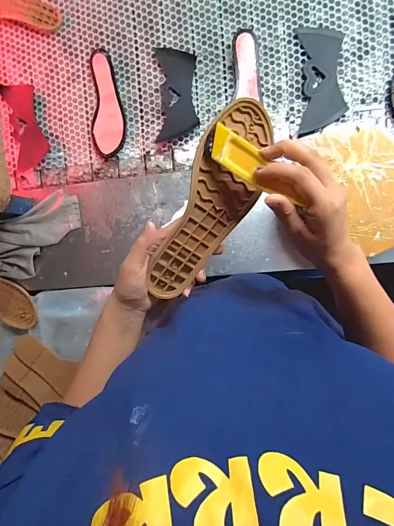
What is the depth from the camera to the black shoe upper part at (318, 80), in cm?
63.7
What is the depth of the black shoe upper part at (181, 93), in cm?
67.6
